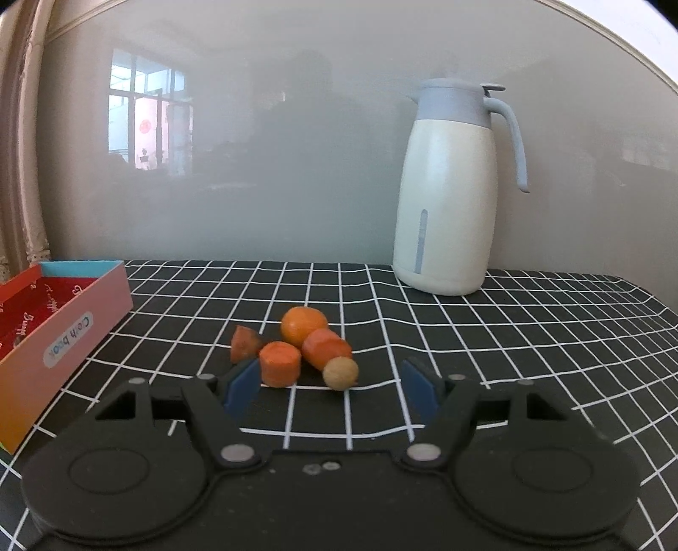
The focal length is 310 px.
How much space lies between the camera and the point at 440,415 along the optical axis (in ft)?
0.226

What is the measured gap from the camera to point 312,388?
220 millimetres

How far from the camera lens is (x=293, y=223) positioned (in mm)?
456

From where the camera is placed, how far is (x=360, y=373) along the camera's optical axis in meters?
0.236

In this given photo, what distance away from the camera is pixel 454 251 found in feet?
1.113

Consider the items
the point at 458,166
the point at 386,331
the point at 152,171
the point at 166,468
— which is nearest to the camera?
the point at 166,468

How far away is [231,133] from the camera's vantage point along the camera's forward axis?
1.338ft

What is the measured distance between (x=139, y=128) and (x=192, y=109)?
0.104 metres

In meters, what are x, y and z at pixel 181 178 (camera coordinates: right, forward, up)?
(-0.236, 0.432, 0.172)

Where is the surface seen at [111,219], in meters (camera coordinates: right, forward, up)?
(-0.396, 0.456, 0.124)

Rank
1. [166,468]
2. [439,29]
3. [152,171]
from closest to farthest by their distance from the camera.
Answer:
[166,468], [439,29], [152,171]

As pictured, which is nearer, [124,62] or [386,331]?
[386,331]

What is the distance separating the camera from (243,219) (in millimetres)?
455

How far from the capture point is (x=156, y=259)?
0.481 m

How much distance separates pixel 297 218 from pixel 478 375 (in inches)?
12.96

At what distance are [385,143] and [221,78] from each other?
0.267 metres

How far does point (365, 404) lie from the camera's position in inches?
8.07

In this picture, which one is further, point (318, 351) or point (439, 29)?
point (439, 29)

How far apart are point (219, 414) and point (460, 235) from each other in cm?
32.6

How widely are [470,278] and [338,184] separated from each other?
0.729 ft

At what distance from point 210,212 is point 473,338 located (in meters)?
0.401

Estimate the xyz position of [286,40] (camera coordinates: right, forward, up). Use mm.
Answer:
(-67, 352, 363)

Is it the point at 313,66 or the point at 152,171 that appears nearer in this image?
the point at 313,66
